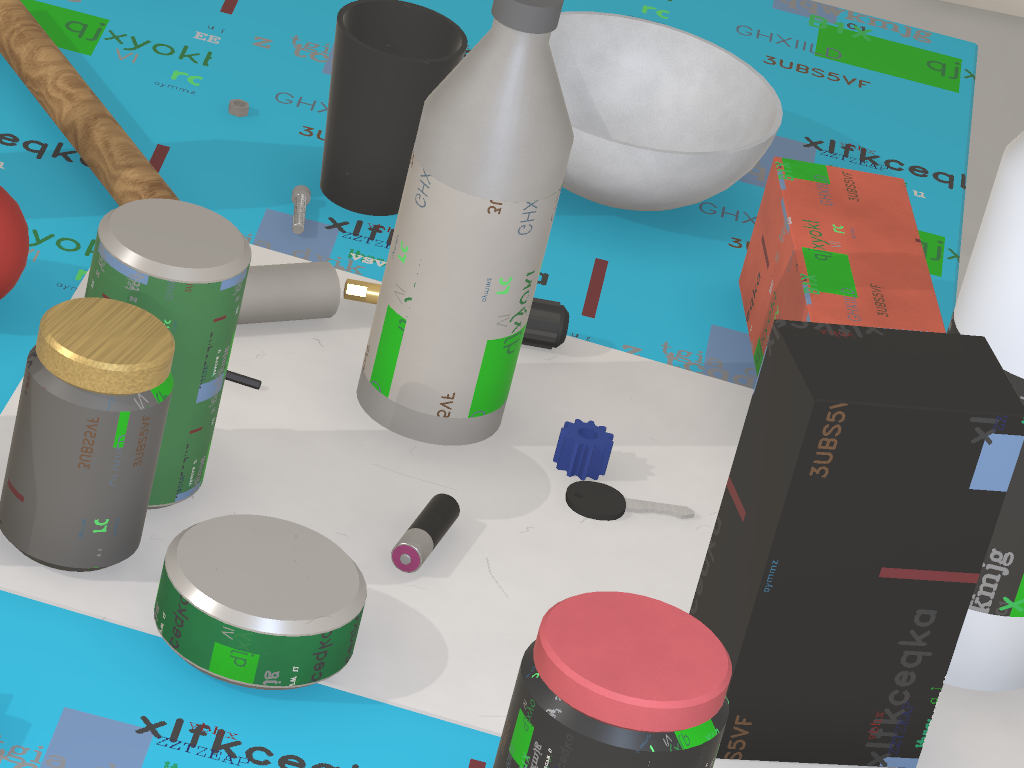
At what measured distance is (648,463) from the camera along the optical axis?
1991 millimetres

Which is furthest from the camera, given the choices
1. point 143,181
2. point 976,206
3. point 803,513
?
point 976,206

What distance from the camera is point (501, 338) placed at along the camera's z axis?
194.4cm

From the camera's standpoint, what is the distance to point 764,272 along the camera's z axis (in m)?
2.104

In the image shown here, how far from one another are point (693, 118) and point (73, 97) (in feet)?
1.124

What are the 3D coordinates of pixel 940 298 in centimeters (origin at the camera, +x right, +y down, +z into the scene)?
(21.9, -4.4, 219.9)

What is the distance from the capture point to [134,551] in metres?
1.821

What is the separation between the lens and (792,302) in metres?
2.031

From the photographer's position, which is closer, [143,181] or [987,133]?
[143,181]

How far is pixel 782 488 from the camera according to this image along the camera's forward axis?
5.690 ft

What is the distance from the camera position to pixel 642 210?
7.198ft

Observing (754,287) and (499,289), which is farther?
(754,287)

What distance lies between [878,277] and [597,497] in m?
0.191

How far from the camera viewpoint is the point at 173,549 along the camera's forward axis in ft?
5.840

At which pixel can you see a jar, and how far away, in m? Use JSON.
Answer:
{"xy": [617, 688], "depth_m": 1.644}

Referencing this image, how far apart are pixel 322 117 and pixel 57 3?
161 mm

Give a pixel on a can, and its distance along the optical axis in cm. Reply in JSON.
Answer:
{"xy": [260, 602], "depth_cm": 175.8}

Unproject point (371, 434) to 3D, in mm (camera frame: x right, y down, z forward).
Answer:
(-64, 23, 1959)

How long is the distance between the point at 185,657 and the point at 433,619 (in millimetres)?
125
